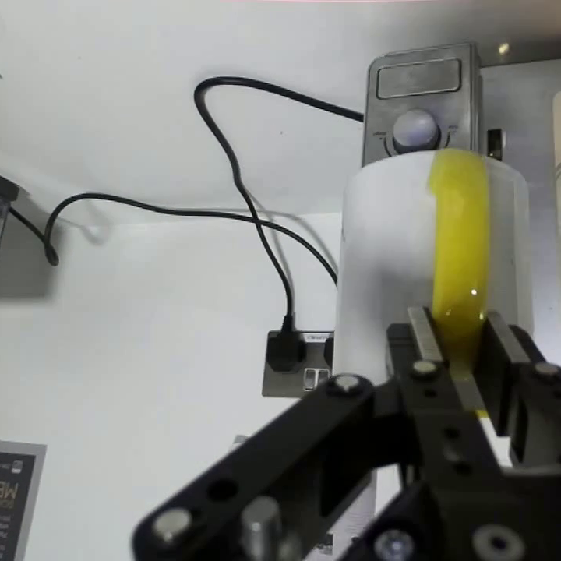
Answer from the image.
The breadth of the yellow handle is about 16 mm.
